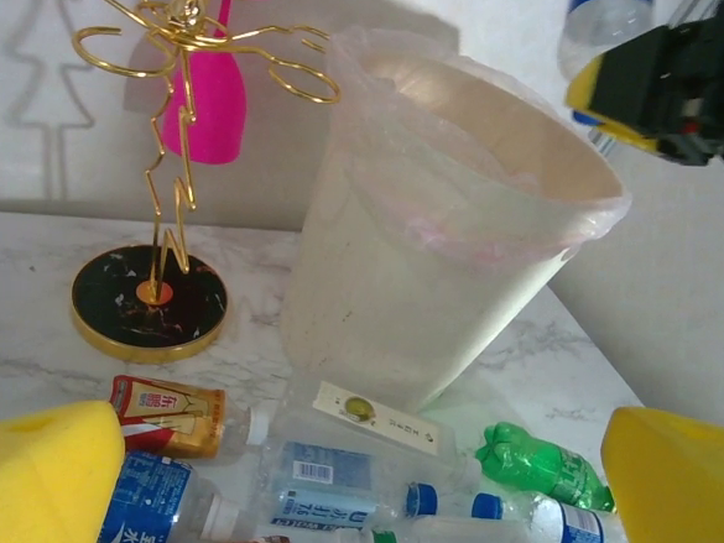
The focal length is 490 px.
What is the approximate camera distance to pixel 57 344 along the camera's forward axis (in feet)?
1.46

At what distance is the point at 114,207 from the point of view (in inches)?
23.87

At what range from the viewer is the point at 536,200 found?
328 mm

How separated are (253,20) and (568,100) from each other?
1.132 ft

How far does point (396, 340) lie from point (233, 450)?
0.561 feet

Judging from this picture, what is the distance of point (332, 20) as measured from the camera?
0.54m

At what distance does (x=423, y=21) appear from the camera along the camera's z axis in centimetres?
57.9

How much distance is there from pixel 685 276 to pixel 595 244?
0.513 ft

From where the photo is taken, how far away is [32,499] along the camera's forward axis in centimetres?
7.1

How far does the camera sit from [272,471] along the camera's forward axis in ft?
1.23

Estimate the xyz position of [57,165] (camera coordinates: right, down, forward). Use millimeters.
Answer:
(-347, -121, 546)

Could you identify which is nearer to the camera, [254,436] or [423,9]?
[254,436]

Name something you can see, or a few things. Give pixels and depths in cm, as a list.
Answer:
- bottles (322, 485): 37.9 cm

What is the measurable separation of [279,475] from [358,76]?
30.3 cm

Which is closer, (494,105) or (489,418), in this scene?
(494,105)

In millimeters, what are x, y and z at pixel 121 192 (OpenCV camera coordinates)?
(-299, -98, 598)

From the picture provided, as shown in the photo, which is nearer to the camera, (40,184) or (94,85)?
(94,85)

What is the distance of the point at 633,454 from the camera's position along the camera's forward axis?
8.6 cm
